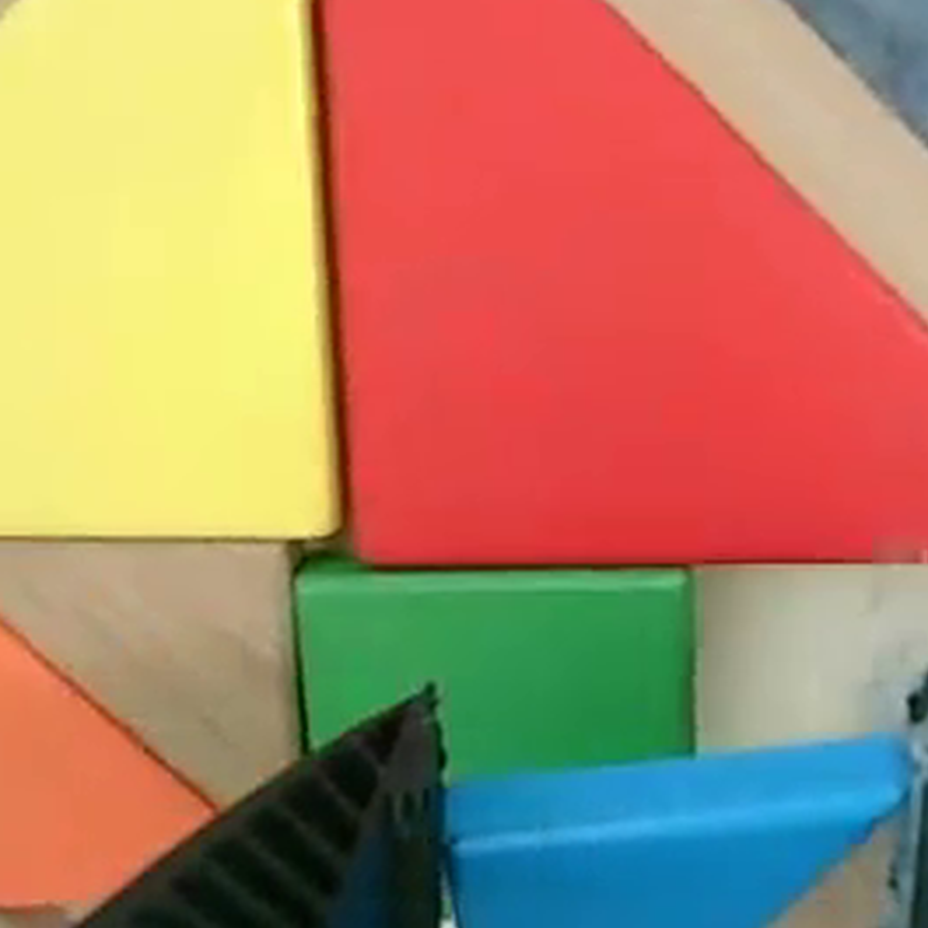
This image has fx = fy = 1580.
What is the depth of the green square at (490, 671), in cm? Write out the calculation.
Actual size ≈ 3.5 cm
Opposite edges: (300, 665), (692, 678)
Size in the image = √((692 - 300)² + (678 - 665)²) = 392 px
Depth = focal length × actual size / size in the image = 1580 × 3.5 / 392 = 14.1 cm
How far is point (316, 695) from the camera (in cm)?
14.4
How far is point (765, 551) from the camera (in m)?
0.14
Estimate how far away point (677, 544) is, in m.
0.14
